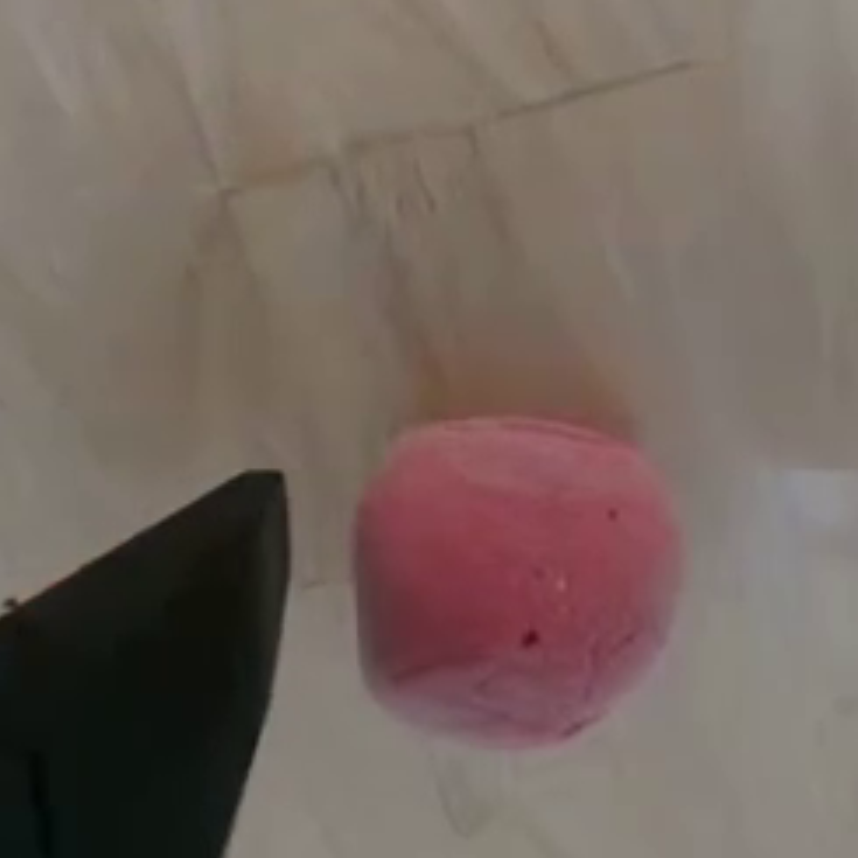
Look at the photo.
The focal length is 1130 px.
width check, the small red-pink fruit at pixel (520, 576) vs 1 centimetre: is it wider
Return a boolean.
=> true
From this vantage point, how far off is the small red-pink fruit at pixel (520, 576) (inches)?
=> 3.8 inches
